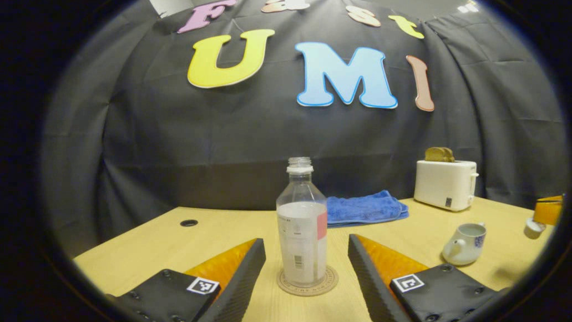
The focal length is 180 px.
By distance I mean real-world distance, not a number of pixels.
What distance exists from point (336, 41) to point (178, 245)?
84.8 centimetres

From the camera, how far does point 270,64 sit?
0.501m

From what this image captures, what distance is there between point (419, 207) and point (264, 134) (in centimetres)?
54.6

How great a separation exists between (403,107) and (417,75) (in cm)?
23.0

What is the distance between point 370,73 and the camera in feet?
1.634

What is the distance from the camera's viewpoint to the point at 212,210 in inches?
21.84

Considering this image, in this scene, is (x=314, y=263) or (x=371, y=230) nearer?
(x=314, y=263)

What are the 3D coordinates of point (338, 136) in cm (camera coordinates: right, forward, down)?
(15.7, 51.1, -8.5)

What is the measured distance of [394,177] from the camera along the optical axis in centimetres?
51.8

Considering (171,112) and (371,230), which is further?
(171,112)

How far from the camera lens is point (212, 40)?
49.5 centimetres

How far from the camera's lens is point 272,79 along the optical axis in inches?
19.79

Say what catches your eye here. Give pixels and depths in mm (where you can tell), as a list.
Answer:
- table (223, 226): 420 mm
- coaster (329, 285): 183 mm
- water bottle (302, 232)

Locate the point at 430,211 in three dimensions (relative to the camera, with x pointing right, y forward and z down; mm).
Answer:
(418, 369, 169)

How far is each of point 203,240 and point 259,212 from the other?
220 millimetres

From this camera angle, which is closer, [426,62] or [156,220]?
[156,220]

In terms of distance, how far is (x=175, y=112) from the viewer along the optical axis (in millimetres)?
499

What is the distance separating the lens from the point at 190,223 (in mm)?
429
